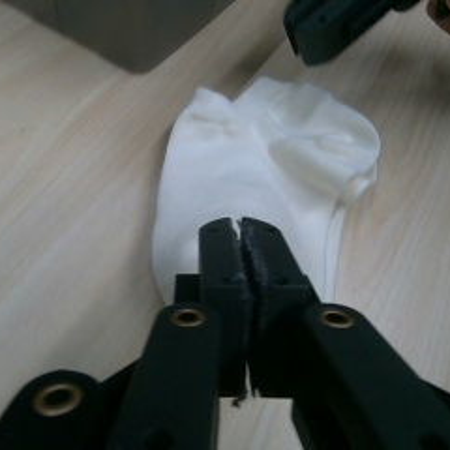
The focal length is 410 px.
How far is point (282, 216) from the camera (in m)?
0.172
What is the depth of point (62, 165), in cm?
18.5
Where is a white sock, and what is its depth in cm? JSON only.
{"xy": [270, 158], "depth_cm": 18.9}
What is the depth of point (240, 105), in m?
0.200
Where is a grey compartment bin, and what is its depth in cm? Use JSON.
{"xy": [132, 30], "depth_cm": 19.9}
